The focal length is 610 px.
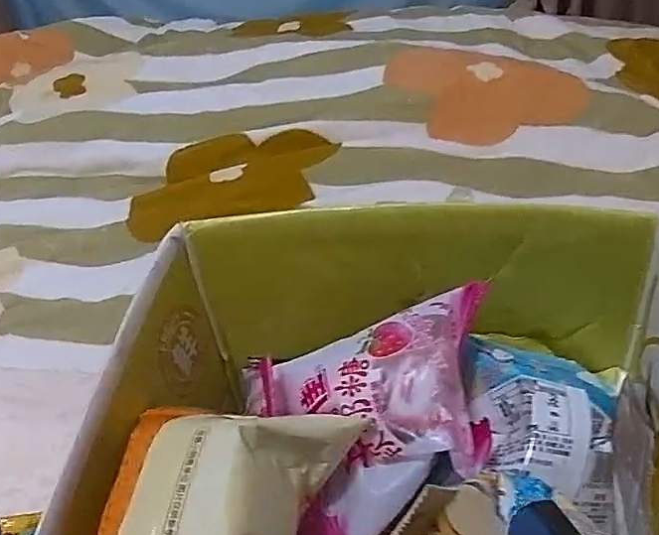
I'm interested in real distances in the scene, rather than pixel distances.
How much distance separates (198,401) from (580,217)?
21.5 centimetres

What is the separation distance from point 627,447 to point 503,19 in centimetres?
100.9

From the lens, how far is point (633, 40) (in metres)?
1.001

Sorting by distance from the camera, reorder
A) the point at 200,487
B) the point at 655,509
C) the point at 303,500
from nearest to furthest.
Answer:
the point at 200,487, the point at 303,500, the point at 655,509

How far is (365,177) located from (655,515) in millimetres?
608

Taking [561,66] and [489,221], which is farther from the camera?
[561,66]

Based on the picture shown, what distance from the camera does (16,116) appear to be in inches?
40.34

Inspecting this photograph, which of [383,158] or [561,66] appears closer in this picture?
[383,158]

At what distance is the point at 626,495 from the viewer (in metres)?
0.274

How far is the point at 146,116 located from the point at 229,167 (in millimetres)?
235

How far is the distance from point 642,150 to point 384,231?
63.6cm

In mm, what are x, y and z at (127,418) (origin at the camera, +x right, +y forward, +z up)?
(-88, 252, -66)

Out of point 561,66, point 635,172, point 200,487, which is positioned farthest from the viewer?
point 561,66

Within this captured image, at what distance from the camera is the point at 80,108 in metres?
0.995

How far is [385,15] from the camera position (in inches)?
45.28

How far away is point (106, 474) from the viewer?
233mm

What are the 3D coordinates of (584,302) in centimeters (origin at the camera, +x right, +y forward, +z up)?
(13.4, 29.9, -1.5)

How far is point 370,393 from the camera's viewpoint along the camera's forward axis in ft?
0.795

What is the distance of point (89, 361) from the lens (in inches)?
25.52

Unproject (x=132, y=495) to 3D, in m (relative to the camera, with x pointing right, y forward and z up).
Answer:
(-0.066, 0.188, -0.077)

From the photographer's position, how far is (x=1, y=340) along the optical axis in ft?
2.296

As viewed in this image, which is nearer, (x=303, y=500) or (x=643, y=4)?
(x=303, y=500)

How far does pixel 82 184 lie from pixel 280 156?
0.321 meters
